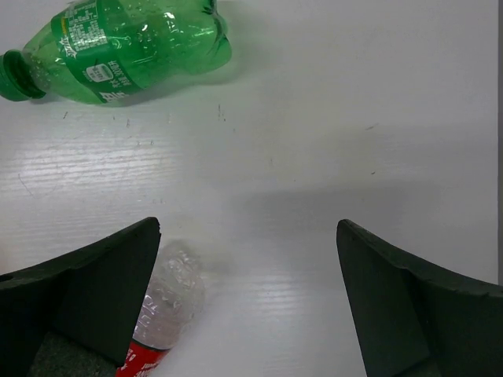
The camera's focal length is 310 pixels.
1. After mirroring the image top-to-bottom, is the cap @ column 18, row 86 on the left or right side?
Left.
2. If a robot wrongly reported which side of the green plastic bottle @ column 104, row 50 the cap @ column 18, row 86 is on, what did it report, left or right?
Right.
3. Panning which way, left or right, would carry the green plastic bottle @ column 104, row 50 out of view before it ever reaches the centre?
Right.
